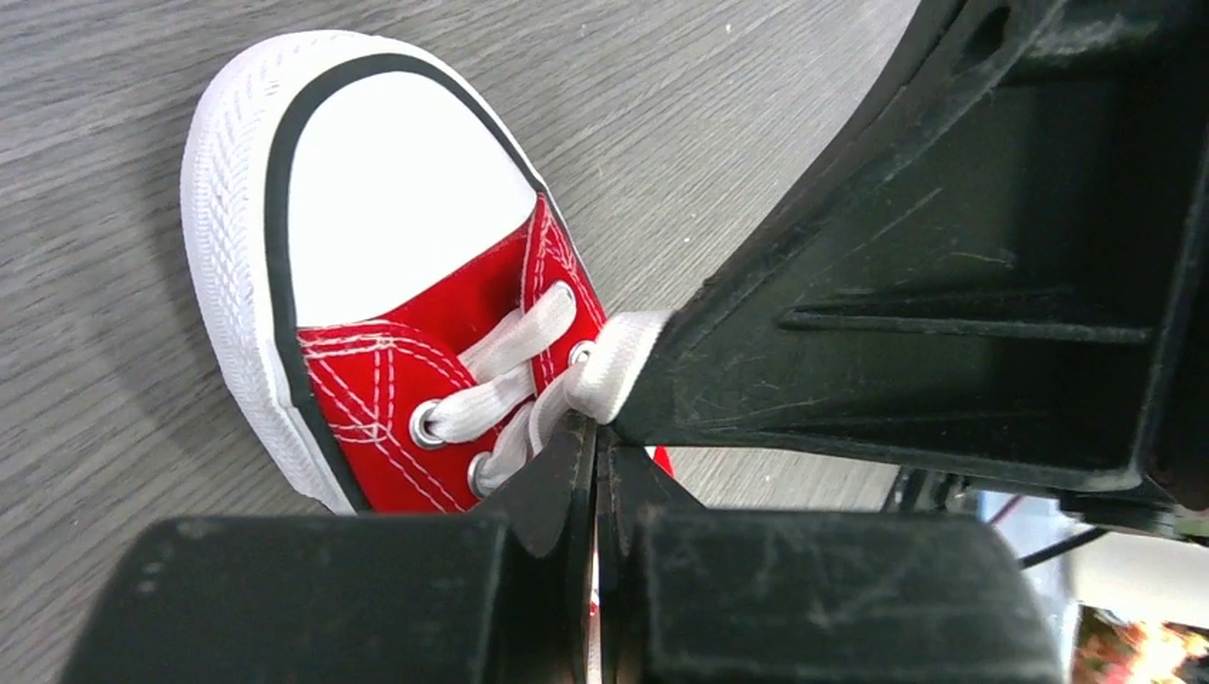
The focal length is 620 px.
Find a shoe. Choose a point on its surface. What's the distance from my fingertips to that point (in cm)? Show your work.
Where the fingertips would meet: at (591, 419), depth: about 14.9 cm
Shoe: at (414, 335), depth: about 11.8 cm
Ahead = object depth - fingertip depth = 11.8 - 14.9 = -3.1 cm
Right of the fingertips: about -3.3 cm
Down from the fingertips: about -2.0 cm
Total distance = sqrt(ahead^2 + right^2 + down^2) = sqrt((-3.1)^2 + (-3.3)^2 + (-2.0)^2) = 4.9 cm
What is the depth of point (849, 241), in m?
0.091
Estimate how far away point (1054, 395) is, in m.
0.095
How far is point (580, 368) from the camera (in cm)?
11.3
